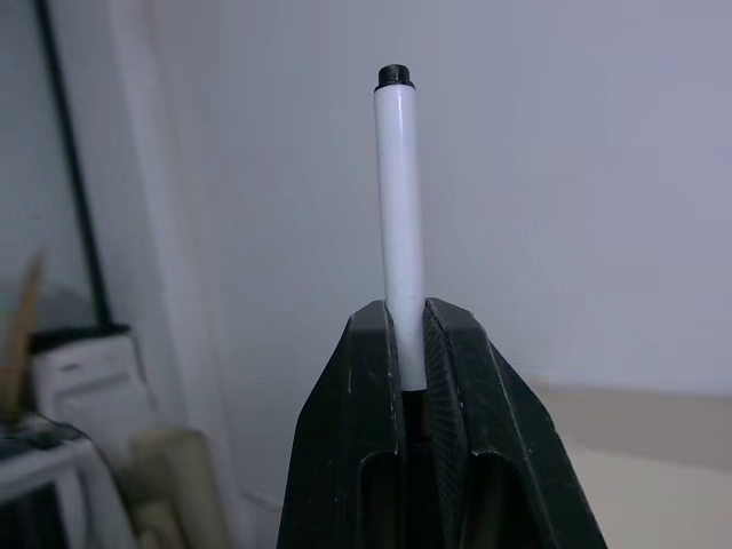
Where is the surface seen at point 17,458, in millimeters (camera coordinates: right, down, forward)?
(-653, 346, 834)

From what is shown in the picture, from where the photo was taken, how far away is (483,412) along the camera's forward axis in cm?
6.2

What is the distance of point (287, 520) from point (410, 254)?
5.6cm

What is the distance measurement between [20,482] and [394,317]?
3.399 ft

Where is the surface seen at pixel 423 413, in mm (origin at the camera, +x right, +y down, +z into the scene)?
(11, 25, 82)

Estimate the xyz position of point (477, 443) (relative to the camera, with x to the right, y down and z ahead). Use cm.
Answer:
(1.5, 2.2, 5.9)

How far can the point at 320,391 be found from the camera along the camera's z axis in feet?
0.23

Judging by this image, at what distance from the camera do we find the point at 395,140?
0.10 metres

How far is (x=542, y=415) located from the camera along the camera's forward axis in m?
0.06

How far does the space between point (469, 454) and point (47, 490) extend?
1079 millimetres

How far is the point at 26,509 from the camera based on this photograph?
2.719 feet

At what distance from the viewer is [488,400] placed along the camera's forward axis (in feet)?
0.21

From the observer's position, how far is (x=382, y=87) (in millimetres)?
97

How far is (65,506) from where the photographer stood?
34.06 inches

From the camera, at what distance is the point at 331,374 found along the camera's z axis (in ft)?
0.24
